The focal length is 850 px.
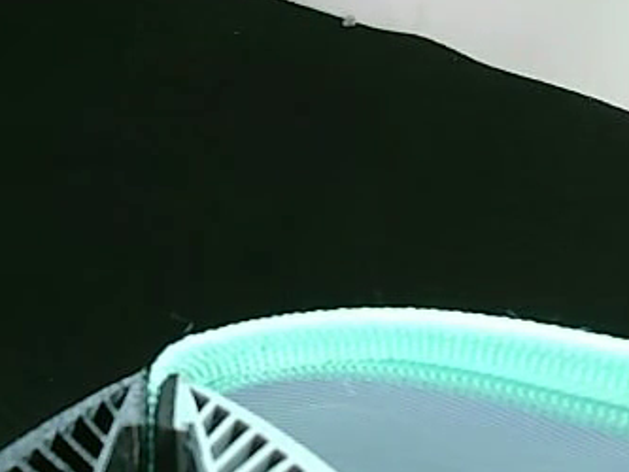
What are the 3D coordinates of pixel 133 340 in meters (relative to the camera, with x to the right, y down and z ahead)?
(-0.086, 0.050, 0.396)

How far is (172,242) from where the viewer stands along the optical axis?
432 mm

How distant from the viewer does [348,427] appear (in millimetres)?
163

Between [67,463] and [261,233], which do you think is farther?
[261,233]

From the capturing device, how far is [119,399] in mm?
130

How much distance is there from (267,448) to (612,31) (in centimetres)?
47.5

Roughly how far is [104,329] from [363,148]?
0.18 m

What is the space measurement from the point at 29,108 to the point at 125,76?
59mm

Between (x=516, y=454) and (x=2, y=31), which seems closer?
(x=516, y=454)

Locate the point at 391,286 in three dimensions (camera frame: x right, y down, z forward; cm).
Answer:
(3.9, 2.5, 43.3)

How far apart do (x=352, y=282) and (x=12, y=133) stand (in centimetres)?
20.5

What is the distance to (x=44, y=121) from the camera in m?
0.47

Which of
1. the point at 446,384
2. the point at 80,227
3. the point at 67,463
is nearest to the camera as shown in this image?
the point at 67,463

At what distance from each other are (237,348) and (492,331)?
46 mm

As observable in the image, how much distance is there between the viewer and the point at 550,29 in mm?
538

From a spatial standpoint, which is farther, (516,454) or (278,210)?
(278,210)

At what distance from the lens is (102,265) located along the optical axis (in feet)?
1.38

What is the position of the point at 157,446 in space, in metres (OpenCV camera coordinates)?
(-0.024, 0.032, 0.127)

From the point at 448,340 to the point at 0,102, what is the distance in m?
0.39

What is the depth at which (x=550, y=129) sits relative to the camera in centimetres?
51.8

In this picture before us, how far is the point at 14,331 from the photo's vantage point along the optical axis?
0.39 m

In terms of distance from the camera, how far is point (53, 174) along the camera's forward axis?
1.472ft

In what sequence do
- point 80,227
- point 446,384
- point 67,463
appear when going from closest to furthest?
point 67,463
point 446,384
point 80,227
